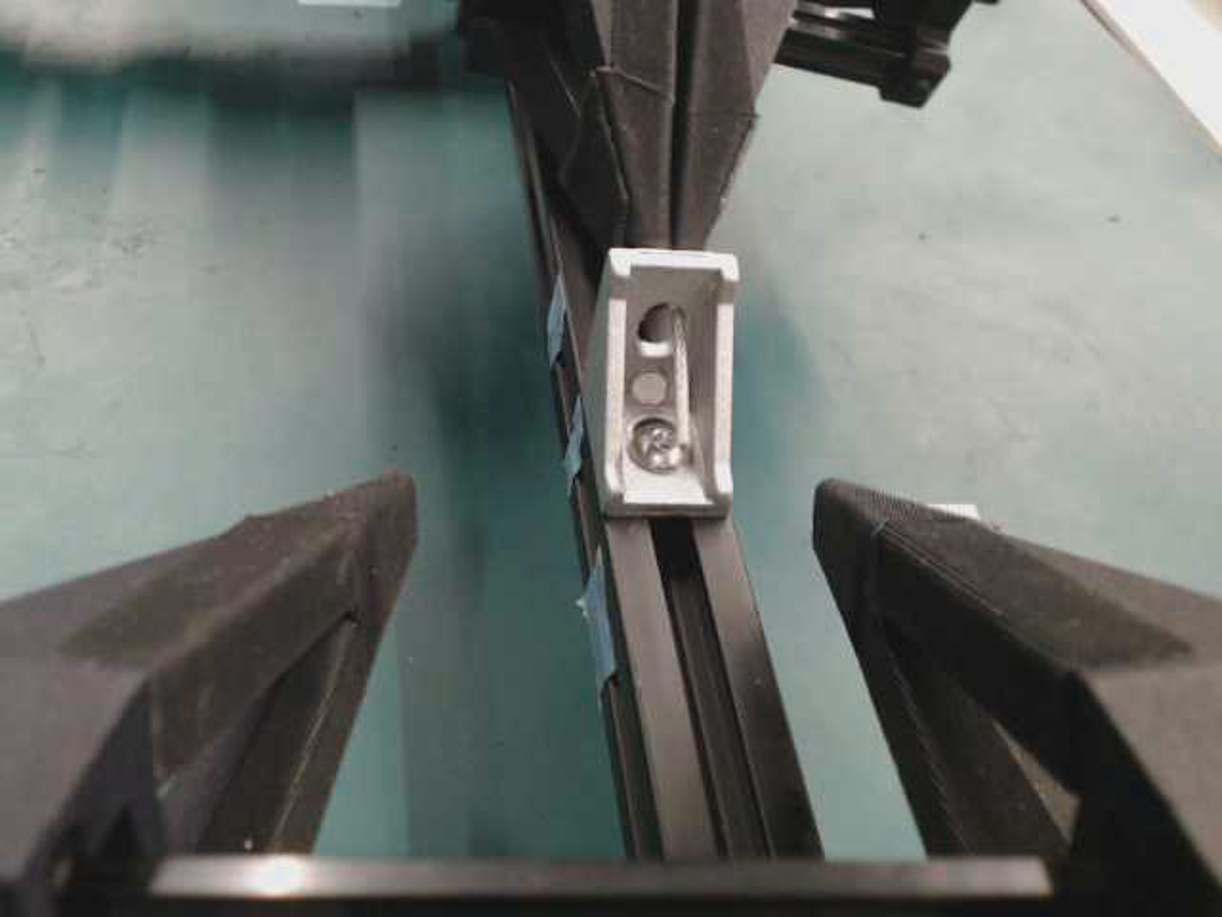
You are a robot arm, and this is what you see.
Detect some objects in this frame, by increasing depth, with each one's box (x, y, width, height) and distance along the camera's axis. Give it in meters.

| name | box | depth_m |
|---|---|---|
| black aluminum extrusion rail | [510, 88, 311, 772] | 0.147 |
| blue tape piece | [579, 552, 38, 151] | 0.177 |
| metal screw | [632, 418, 53, 56] | 0.177 |
| silver metal corner bracket | [582, 248, 157, 270] | 0.183 |
| blue tape piece | [563, 395, 21, 98] | 0.195 |
| blue tape piece | [546, 273, 21, 92] | 0.211 |

